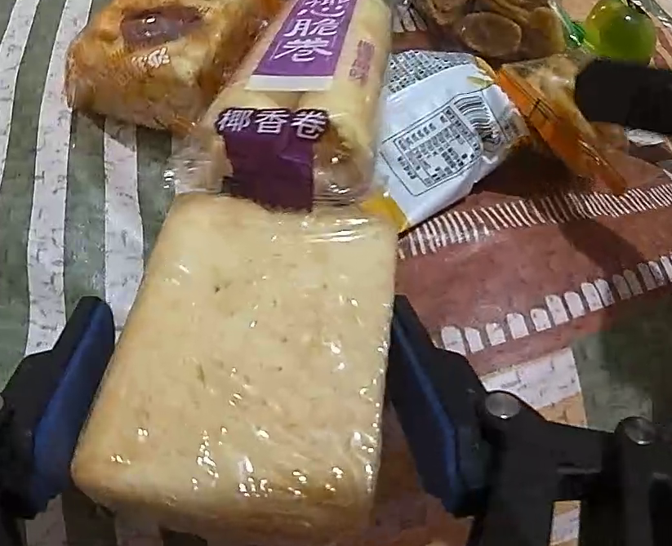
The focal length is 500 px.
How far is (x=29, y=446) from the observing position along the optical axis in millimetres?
67

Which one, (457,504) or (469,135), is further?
(469,135)

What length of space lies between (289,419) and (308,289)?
29 millimetres

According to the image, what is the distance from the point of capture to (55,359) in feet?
0.278

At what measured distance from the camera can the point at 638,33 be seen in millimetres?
214

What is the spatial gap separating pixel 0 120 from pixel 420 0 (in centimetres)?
17.3

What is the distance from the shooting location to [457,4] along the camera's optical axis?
0.182m

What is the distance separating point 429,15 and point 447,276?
0.115 meters

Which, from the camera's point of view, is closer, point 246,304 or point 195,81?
point 246,304

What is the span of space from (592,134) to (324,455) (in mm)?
121

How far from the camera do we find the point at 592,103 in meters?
0.125

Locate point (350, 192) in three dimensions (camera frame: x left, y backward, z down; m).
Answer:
(-0.004, -0.116, -0.019)

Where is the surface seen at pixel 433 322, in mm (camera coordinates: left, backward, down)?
(-26, -135, 14)

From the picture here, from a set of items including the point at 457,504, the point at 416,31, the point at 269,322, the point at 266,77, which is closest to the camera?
the point at 457,504

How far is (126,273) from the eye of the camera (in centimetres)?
13.4

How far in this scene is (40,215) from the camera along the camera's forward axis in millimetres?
132

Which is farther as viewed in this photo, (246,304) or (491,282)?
(491,282)

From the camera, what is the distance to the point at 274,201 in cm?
11.7

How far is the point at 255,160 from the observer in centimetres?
11.2

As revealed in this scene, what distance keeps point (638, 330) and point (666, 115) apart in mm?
64

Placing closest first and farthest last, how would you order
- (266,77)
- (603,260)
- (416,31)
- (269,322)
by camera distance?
1. (269,322)
2. (266,77)
3. (603,260)
4. (416,31)

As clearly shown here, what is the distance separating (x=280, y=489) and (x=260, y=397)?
0.018 m

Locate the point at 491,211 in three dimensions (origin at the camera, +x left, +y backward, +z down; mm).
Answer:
(-49, -153, -18)
